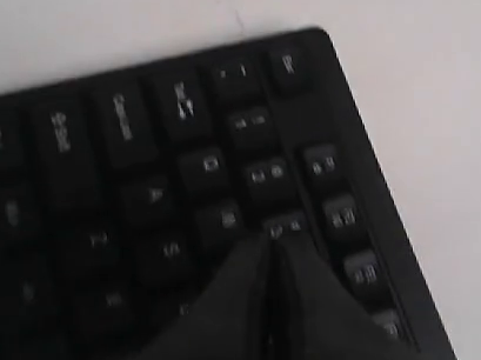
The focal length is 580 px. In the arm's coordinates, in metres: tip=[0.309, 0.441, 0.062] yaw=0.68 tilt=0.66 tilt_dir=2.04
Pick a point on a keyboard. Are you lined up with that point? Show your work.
Keyboard: at (81, 205)
Spot straight below the gripper: (227, 306)
Gap right in the image: about -0.046 m
Gap up in the image: about 0.028 m
Image right, in the arm's axes = (cos(yaw), sin(yaw)) = (cos(0.68), sin(0.68)) = (0.778, 0.629)
Image up, in the arm's axes = (-sin(yaw), cos(yaw)) = (-0.629, 0.778)
Move = gap right * image right + gap up * image up = -0.046 * (0.778, 0.629) + 0.028 * (-0.629, 0.778) = (-0.053, -0.007) m
New position = tip + move = (0.309, 0.441) + (-0.053, -0.007) = (0.256, 0.434) m
Distance to move = sqrt((-0.053)^2 + (-0.007)^2) = 0.053 m
Lined up (within 0.02 m)? 0.053 >= 0.02, so no
